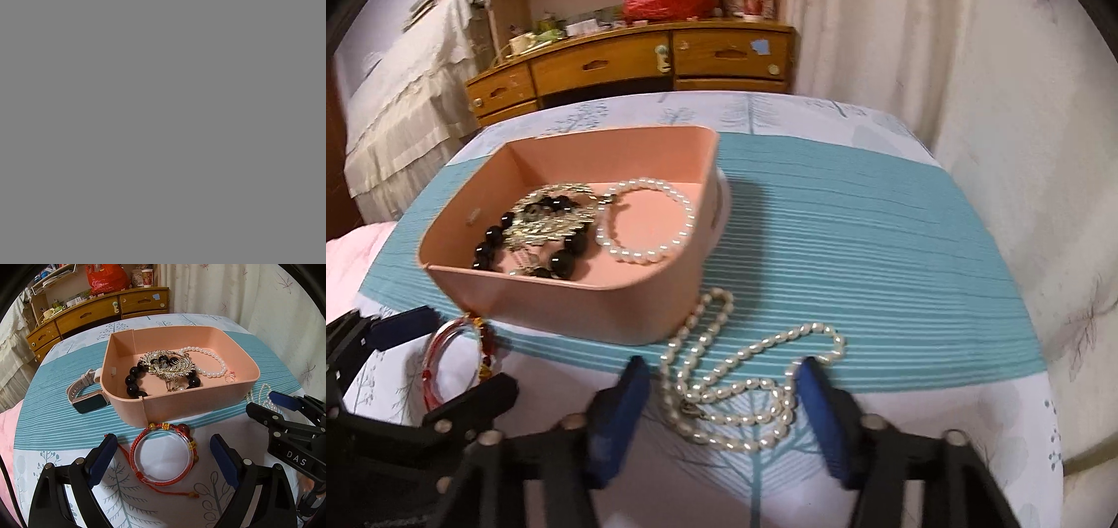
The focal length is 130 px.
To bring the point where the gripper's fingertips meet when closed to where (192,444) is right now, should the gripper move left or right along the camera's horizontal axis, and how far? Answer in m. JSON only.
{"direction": "right", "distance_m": 0.029}

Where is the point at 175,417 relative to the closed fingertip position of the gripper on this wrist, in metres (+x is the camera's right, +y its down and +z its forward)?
(0.013, -0.019, -0.008)

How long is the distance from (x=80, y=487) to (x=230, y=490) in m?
0.124

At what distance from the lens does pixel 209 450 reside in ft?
0.363

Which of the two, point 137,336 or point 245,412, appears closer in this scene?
point 245,412

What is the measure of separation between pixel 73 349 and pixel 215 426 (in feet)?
1.095

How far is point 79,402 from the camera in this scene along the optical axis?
0.386 ft

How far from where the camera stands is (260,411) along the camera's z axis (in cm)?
10.6

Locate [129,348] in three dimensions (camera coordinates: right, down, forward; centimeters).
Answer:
(-5.2, -8.4, 17.9)

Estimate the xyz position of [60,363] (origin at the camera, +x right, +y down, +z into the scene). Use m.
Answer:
(-0.227, -0.084, 0.201)

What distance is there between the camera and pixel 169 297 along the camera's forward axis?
2.146 ft

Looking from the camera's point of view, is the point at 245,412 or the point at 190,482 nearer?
the point at 190,482

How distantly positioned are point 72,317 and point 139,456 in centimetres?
96.9

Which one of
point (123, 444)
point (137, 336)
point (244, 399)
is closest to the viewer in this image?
point (123, 444)

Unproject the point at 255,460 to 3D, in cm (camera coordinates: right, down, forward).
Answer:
(10.3, 6.5, 9.9)

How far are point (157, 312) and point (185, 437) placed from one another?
0.925m

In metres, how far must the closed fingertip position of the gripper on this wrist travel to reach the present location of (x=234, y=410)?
0.092

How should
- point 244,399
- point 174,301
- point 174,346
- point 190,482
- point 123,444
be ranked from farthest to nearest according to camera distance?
point 174,301 → point 174,346 → point 244,399 → point 123,444 → point 190,482

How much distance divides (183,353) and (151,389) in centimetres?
9.2

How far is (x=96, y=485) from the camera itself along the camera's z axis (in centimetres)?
8.9

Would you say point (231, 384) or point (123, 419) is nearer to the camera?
point (231, 384)

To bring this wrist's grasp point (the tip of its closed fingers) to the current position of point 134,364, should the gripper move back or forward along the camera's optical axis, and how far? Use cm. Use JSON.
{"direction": "forward", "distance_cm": 4.6}

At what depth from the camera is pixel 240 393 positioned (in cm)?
11.7

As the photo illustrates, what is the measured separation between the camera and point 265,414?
0.322 feet

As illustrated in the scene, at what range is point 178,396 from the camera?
0.093 m

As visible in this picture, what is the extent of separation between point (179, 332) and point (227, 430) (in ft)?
0.512

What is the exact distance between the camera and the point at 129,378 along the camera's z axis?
0.143m
